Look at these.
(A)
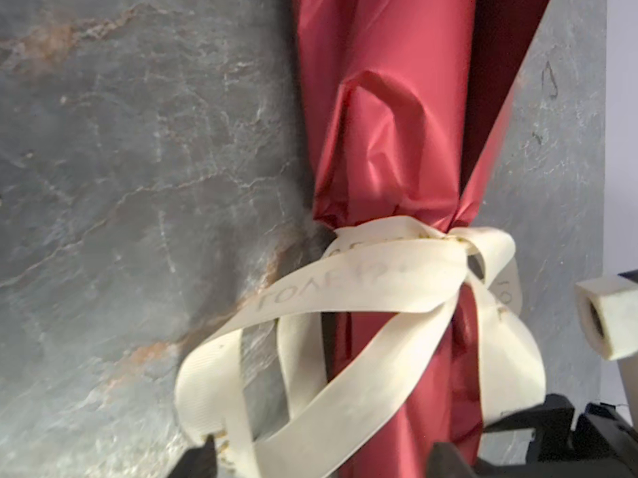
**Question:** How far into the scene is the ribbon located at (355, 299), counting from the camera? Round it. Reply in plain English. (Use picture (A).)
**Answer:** About 17cm from the camera.

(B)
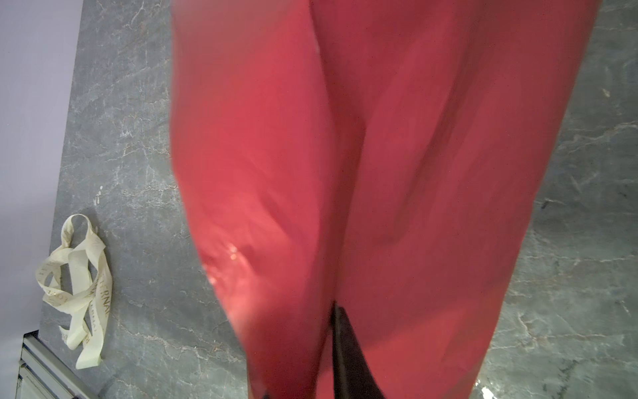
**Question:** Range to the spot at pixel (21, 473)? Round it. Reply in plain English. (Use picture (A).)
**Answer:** 14cm, roughly.

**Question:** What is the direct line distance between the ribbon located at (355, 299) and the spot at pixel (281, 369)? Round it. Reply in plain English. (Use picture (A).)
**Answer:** Just about 6cm.

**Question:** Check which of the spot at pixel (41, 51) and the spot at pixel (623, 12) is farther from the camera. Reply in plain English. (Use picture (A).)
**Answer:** the spot at pixel (623, 12)

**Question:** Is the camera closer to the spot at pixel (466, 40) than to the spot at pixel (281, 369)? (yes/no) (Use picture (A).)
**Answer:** Yes.

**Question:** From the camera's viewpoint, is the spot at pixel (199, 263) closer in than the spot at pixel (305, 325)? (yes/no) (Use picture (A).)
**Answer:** Yes.

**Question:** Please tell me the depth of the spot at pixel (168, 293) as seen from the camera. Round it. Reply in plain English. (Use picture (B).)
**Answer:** 29cm or so.

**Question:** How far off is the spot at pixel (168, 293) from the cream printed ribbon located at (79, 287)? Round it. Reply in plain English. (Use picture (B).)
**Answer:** Approximately 21cm.

